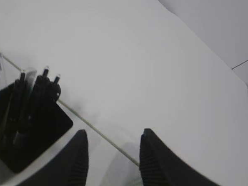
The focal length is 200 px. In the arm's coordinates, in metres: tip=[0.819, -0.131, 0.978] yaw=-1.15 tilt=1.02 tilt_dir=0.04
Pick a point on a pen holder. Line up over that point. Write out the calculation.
Pen holder: at (22, 138)
Spot straight below the gripper: (32, 173)
Offset right in the picture: about -0.031 m
Offset up in the picture: about 0.024 m
Picture right, in the arm's axes = (cos(yaw), sin(yaw)) = (cos(-1.15), sin(-1.15)) = (0.408, -0.913)
Picture up, in the arm's axes = (-sin(yaw), cos(yaw)) = (0.913, 0.408)
Move = offset right * picture right + offset up * picture up = -0.031 * (0.408, -0.913) + 0.024 * (0.913, 0.408) = (0.009, 0.038) m
Goal = tip + move = (0.819, -0.131) + (0.009, 0.038) = (0.828, -0.093) m
Distance to move = sqrt(0.009^2 + 0.038^2) = 0.039 m
Already lined up (within 0.02 m)? 0.039 >= 0.02, so no
